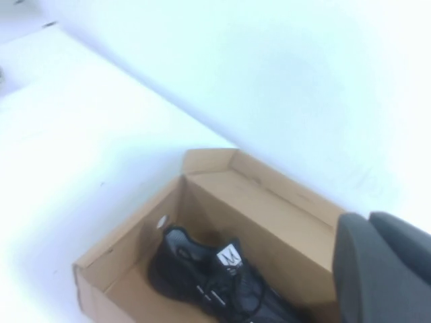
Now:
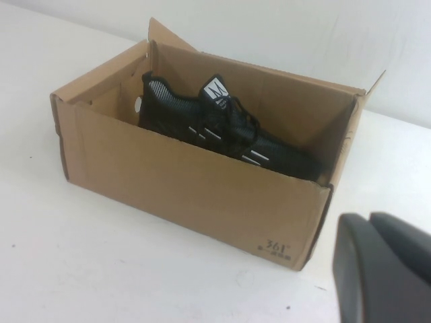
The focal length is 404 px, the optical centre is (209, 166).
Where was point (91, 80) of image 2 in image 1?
[113, 237]
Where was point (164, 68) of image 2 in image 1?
[190, 202]
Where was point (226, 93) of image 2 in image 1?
[238, 260]
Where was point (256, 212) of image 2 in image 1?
out of view
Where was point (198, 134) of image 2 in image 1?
[204, 294]
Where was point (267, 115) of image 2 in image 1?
[278, 272]
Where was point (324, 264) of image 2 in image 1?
out of view
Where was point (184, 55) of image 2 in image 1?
[210, 200]
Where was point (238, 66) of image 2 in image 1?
[258, 228]
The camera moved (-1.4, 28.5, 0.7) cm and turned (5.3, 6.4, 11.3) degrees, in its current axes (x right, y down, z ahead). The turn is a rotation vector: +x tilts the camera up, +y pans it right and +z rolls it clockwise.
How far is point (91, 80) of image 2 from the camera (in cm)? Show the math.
In image 1: (113, 237)
Lens distortion: small
Corrected for the turn = (113, 237) rotated by (-5.3, -6.4, -11.3) degrees = (82, 302)
Disparity in y = 302 - 80 = 222 px
Pixels from centre = 302 - 166 = 136 px
Depth = (focal length * move down - pixels from centre * move ahead) / disparity = (404 * 28.5 - 136 * 0.7) / 222 = (11514 - 95.2) / 222 = 11418.8 / 222 = 51.4 cm
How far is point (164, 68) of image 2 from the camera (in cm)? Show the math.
In image 1: (190, 202)
Lens distortion: small
Corrected for the turn = (190, 202) rotated by (-5.3, -6.4, -11.3) degrees = (155, 248)
Disparity in y = 248 - 68 = 180 px
Pixels from centre = 248 - 166 = 82 px
Depth = (focal length * move down - pixels from centre * move ahead) / disparity = (404 * 28.5 - 82 * 0.7) / 180 = (11514 - 57.4) / 180 = 11456.6 / 180 = 63.6 cm
